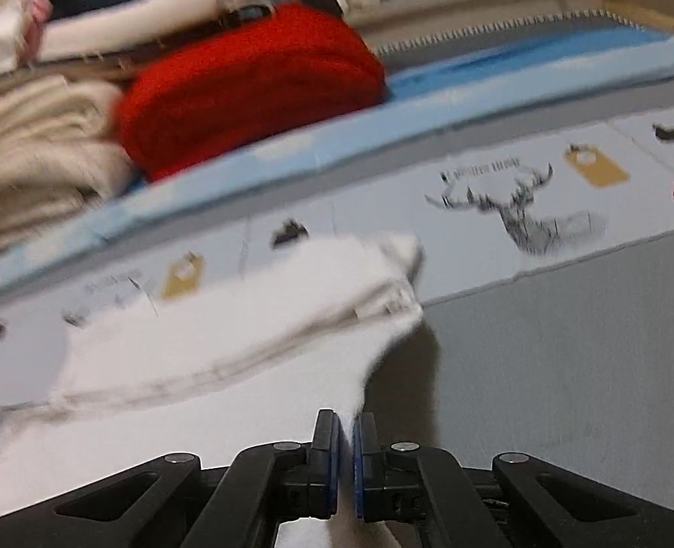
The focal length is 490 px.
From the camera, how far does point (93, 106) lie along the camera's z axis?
1009mm

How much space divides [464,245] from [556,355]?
0.20 metres

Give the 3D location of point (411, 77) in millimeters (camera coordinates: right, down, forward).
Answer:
(178, -476, 1123)

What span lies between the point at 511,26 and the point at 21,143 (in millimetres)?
1418

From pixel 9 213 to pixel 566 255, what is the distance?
1260 mm

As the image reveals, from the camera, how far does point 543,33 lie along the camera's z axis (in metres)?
1.19

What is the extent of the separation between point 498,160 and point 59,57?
1023 mm

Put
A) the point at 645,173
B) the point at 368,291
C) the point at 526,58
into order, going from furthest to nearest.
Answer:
the point at 526,58, the point at 645,173, the point at 368,291

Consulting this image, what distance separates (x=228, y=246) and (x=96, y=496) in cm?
69.6

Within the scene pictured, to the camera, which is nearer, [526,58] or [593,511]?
[593,511]

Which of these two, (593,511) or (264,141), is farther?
(264,141)

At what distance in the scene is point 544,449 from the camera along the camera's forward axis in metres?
0.34

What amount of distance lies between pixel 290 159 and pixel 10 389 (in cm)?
63.4

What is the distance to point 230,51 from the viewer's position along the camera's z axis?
0.93 meters

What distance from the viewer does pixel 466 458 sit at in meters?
0.35

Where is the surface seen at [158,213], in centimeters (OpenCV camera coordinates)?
(-34.8, -12.2, 91.9)

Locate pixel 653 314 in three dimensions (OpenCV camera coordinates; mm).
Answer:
(298, 33, 397)

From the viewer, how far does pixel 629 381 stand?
1.160ft

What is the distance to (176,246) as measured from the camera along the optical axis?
81.1 centimetres

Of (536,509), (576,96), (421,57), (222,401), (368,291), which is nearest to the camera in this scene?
(536,509)

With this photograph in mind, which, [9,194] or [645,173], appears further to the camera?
[9,194]

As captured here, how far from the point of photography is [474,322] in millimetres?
469

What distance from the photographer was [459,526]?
65 mm
